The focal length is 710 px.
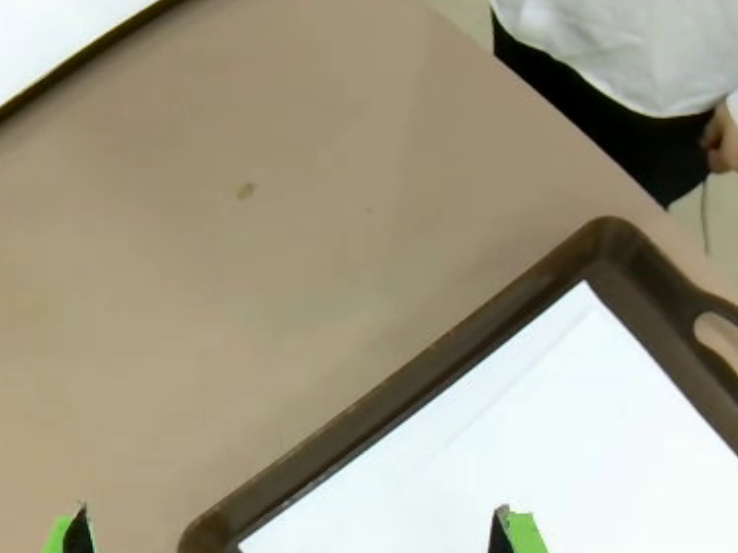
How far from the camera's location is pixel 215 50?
61.2 cm

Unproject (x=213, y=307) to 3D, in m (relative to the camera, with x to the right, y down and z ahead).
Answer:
(-0.113, 0.023, 0.509)

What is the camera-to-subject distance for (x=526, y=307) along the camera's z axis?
48.2 centimetres

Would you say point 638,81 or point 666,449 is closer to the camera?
point 666,449

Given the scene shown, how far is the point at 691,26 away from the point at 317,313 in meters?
0.418

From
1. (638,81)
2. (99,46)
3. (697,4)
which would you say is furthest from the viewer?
(638,81)

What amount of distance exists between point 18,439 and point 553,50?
0.615m

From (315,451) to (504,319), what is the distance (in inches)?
6.06

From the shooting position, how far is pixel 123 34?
618mm

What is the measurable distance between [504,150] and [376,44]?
15.2 centimetres

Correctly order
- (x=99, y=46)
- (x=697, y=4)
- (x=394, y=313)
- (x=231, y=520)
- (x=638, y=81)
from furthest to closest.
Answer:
(x=638, y=81)
(x=99, y=46)
(x=697, y=4)
(x=394, y=313)
(x=231, y=520)

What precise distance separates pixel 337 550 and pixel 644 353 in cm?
24.6

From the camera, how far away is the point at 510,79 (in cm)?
57.8

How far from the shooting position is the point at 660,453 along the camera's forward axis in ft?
1.442

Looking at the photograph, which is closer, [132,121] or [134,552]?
[134,552]

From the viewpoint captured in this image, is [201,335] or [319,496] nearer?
[319,496]

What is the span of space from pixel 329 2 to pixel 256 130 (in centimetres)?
15.6

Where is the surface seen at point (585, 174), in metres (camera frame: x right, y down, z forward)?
(0.170, -0.080, 0.537)

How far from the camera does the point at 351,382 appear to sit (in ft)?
1.575

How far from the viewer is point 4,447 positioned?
47.3 cm

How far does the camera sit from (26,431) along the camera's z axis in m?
0.477

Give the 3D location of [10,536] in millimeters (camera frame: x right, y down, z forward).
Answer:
(-256, 188, 445)

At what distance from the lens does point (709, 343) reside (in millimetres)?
466
